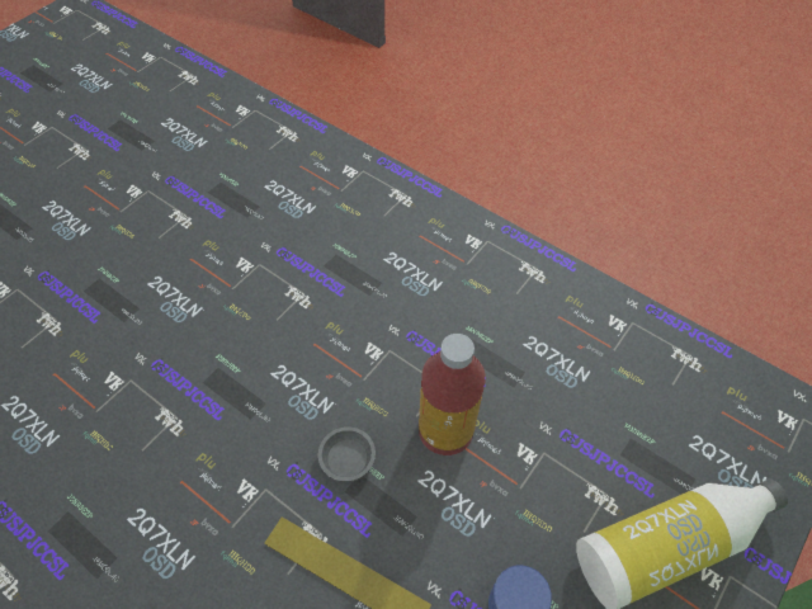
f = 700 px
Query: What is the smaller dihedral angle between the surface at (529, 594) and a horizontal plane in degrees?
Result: Approximately 0°
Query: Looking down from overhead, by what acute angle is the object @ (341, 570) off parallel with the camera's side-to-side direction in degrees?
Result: Approximately 29°
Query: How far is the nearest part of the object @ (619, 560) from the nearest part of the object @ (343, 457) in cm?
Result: Approximately 22.0cm
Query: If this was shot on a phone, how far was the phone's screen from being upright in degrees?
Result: Approximately 56°
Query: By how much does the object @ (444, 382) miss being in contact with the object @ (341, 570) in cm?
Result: Approximately 14.1cm
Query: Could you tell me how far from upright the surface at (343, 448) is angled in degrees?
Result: Approximately 89°
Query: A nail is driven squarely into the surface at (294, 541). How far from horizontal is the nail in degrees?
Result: Approximately 90°
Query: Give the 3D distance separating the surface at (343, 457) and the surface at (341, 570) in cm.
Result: Approximately 11.8cm
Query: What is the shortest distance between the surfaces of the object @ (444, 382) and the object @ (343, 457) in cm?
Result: Approximately 5.3cm
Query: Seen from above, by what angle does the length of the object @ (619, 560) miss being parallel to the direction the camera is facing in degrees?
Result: Approximately 67°
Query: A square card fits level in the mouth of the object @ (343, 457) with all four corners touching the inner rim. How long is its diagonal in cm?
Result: Approximately 5.3cm
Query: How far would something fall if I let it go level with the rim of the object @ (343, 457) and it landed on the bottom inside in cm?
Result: Approximately 1.3cm
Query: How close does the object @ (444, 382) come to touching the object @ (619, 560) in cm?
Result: Approximately 14.9cm
